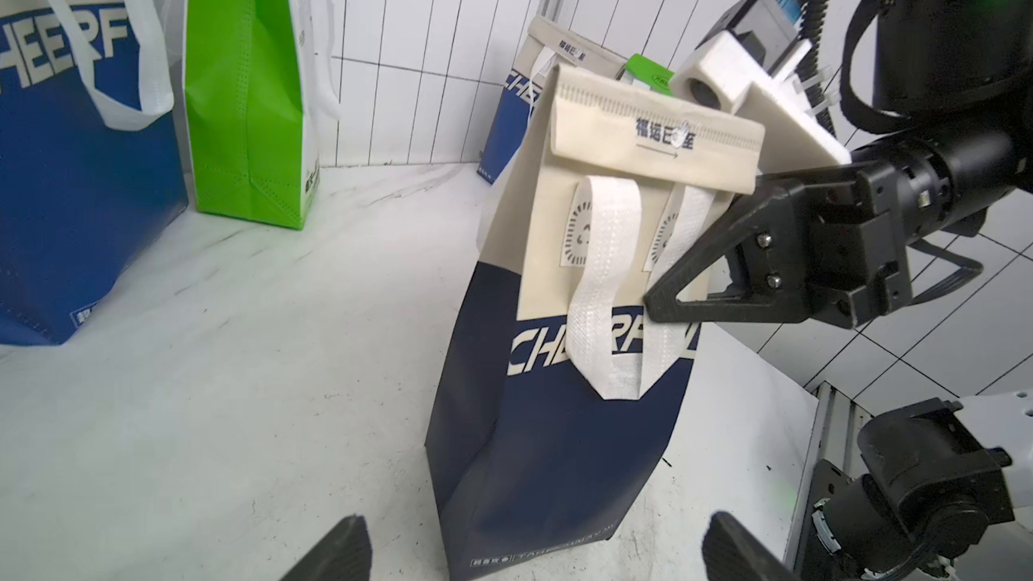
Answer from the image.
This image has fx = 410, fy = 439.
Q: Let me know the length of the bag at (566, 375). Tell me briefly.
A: End to end, the bag at (566, 375) spans about 25.1 cm.
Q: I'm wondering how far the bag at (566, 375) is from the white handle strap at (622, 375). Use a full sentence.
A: Measured in 3D, the distance from the white handle strap at (622, 375) to the bag at (566, 375) is 3.2 cm.
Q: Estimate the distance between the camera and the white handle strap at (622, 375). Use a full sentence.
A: The estimated depth of the white handle strap at (622, 375) from the camera is 20.3 cm.
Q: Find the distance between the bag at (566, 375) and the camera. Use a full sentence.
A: The distance from the camera to the bag at (566, 375) comes out to 19.0 cm.
